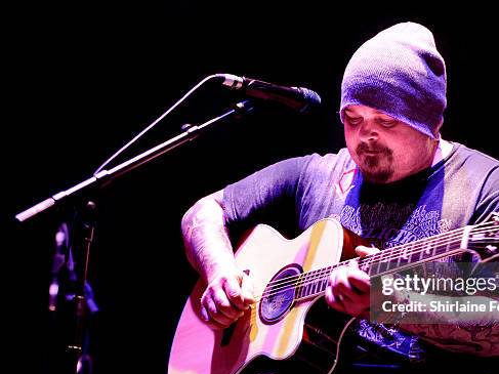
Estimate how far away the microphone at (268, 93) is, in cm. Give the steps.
Edges: (217, 77), (321, 103)
True size across the line of sight ≈ 24.7 cm
Apparent size = √((321 − 217)² + (103 − 77)²) = 107 px
Focal length ≈ 2330 px
Distance = focal length × true size ÷ apparent size = 2330 × 24.7 ÷ 107 = 537.9 cm
